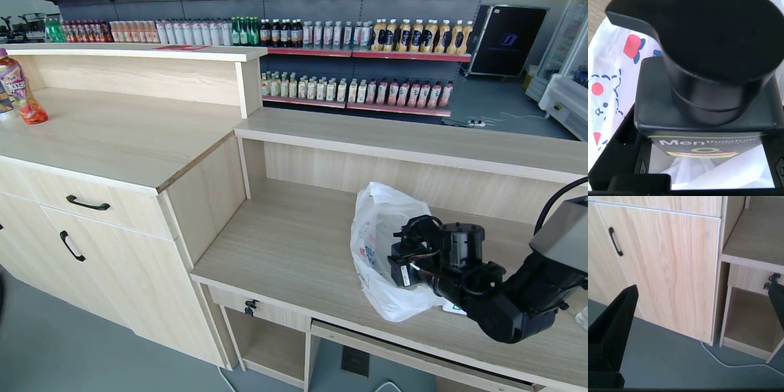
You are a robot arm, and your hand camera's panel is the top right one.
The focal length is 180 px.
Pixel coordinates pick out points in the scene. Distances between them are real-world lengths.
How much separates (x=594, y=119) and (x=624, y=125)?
8.0 cm

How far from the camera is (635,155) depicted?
0.075 metres

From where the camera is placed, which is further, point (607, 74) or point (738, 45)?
point (607, 74)

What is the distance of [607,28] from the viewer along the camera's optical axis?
164 mm

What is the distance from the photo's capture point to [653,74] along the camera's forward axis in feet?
0.256

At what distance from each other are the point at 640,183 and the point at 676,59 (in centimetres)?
4.5

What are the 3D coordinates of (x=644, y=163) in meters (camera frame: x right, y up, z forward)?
(-0.020, -0.032, 0.086)

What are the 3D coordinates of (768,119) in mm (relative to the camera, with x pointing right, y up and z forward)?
(34, -9, 72)

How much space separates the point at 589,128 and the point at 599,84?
0.129 feet

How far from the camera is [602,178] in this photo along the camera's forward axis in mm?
67

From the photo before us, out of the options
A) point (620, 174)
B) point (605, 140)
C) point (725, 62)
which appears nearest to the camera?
point (725, 62)

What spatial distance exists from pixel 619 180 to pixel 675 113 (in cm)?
3.1

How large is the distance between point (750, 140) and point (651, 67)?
0.059 metres

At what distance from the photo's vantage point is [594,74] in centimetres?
15.3

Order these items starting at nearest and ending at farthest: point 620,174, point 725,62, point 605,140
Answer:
point 725,62
point 620,174
point 605,140

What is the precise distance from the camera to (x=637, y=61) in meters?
0.184

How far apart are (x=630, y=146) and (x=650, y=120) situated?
0.018m

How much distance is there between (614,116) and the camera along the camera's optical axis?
0.162 metres

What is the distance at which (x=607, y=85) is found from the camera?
163 millimetres

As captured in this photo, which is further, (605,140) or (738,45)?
(605,140)

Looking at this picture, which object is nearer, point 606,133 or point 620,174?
point 620,174

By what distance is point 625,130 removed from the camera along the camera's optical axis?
8.8 centimetres

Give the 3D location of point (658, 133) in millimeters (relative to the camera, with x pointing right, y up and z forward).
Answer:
(-11, -15, 75)
